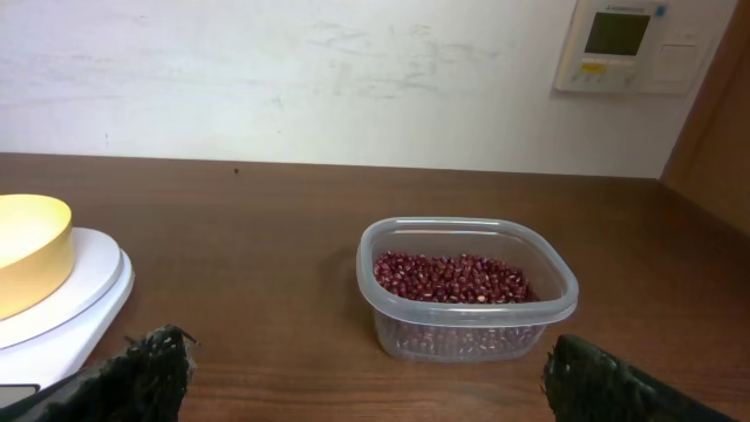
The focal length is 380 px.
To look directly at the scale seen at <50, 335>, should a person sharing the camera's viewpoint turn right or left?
Left.
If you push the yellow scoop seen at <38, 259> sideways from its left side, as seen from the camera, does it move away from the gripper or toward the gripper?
Toward the gripper.
